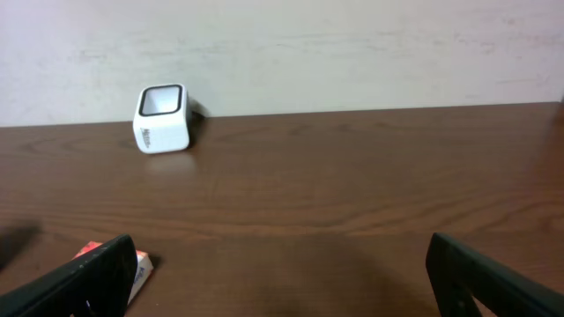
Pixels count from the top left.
1. Sideways bump of the scanner with the gripper: leading edge is left or right, camera view? Return JSON.
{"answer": "left"}
2. If only the gripper can be moved, which way, left or right, should it go in the camera image to line up with the scanner? Return JSON.
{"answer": "left"}
